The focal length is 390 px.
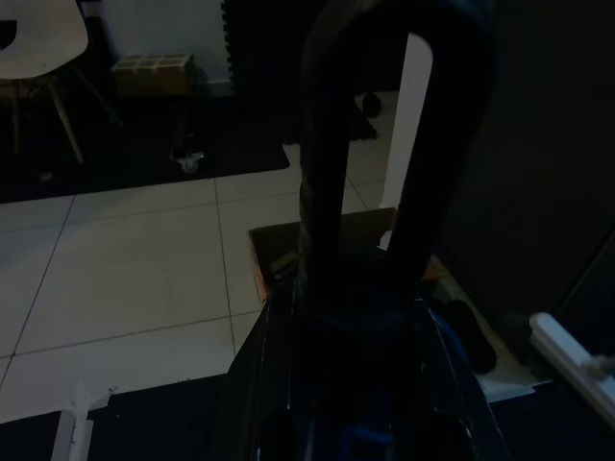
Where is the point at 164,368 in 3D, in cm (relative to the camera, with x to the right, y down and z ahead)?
(-34.6, 32.2, 91.2)

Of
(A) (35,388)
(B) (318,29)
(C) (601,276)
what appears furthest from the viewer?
(A) (35,388)

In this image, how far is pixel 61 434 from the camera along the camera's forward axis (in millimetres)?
787

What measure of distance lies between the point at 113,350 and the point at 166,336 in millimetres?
127

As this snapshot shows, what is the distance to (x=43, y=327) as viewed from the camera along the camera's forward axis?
1.004 meters

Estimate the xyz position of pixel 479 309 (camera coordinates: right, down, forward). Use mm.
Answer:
(444, 205, 1017)

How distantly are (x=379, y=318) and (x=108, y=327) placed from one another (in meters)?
1.101

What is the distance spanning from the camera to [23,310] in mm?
1046

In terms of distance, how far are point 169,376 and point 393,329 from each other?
37.34 inches

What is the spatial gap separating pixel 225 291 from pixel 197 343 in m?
0.179

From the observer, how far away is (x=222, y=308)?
105.4cm

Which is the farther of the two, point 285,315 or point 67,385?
point 67,385

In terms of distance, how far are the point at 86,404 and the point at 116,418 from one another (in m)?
0.085

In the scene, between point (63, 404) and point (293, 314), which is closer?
point (293, 314)

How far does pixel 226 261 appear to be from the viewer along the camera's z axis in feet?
3.919

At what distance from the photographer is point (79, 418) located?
2.670 feet

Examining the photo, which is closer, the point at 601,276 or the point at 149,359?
the point at 601,276

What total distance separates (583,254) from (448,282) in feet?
1.409

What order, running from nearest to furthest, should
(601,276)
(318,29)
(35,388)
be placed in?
(318,29) → (601,276) → (35,388)

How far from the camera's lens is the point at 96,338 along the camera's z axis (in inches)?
38.38

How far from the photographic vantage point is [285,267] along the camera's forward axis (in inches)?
42.85

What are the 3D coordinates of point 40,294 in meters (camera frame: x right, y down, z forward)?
(-0.770, 0.177, 1.091)

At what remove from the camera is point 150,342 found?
0.967 m
